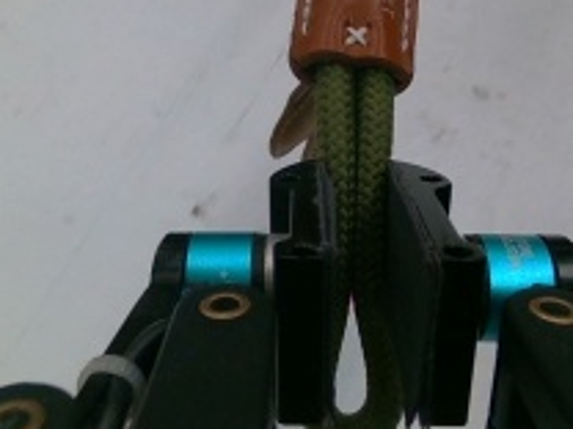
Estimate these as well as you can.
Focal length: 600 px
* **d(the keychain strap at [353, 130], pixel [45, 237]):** 194 mm
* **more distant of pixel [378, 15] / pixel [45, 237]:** pixel [45, 237]
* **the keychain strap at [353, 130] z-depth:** 104 mm
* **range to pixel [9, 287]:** 249 mm
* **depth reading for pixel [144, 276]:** 248 mm
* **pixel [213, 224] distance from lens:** 258 mm
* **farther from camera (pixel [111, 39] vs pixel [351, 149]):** pixel [111, 39]
